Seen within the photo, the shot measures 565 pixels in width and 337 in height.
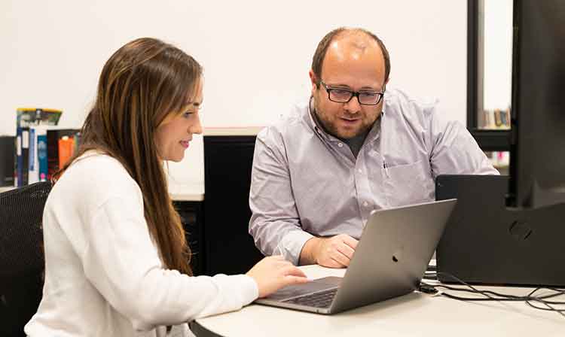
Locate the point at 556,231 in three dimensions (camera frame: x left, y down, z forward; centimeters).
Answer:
(-58, 13, 149)

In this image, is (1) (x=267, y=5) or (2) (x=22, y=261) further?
(1) (x=267, y=5)

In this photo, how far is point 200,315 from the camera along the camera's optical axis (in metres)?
1.30

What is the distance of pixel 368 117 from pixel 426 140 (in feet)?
0.80

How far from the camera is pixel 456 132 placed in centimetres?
235

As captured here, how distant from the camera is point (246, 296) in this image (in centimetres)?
137

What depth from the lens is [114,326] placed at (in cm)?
141

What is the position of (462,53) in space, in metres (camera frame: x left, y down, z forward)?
(-0.85, -0.55, 3.31)

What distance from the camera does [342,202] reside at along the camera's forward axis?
87.8 inches

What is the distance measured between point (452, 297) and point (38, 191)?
941 mm

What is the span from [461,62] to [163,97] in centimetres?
214

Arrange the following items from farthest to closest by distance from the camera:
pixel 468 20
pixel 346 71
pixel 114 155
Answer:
1. pixel 468 20
2. pixel 346 71
3. pixel 114 155

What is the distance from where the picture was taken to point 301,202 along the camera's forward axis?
7.39ft

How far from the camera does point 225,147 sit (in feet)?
10.2

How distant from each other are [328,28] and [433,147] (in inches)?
50.7

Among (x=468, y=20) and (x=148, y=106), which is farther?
(x=468, y=20)

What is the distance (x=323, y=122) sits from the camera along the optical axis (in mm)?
2289

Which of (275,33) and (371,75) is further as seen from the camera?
(275,33)

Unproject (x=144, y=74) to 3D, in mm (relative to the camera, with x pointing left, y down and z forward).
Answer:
(298, -202, 1509)

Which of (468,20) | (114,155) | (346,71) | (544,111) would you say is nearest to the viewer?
(544,111)

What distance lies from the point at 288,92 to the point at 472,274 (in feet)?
6.83

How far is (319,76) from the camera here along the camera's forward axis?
226 cm

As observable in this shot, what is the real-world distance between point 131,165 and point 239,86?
83.4 inches
